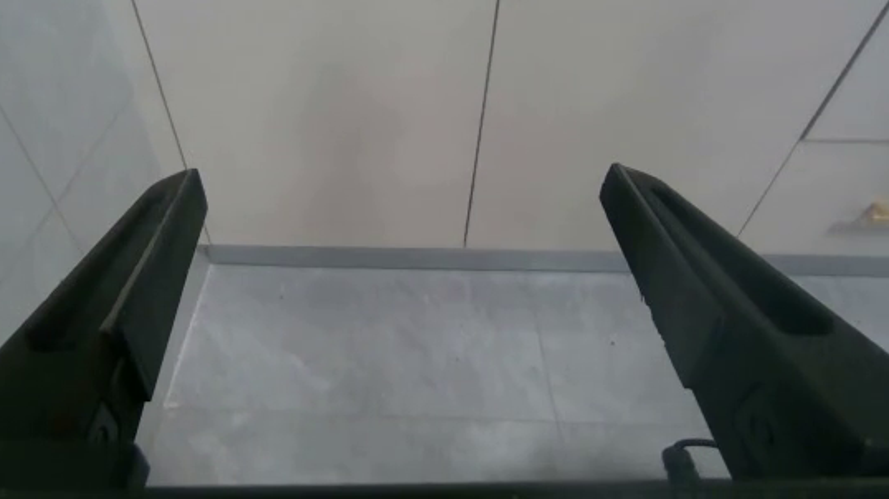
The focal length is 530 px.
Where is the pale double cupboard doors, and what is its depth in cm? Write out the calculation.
Location: (334, 70)
Edge pixels: (161, 76), (835, 76)
Apparent size = 835 − 161 = 674 px
True size ≈ 83.9 cm
Distance = focal length × true size ÷ apparent size = 530 × 83.9 ÷ 674 = 66.0 cm
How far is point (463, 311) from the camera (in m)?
0.90
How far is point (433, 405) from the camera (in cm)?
77.6
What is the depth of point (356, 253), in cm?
92.8
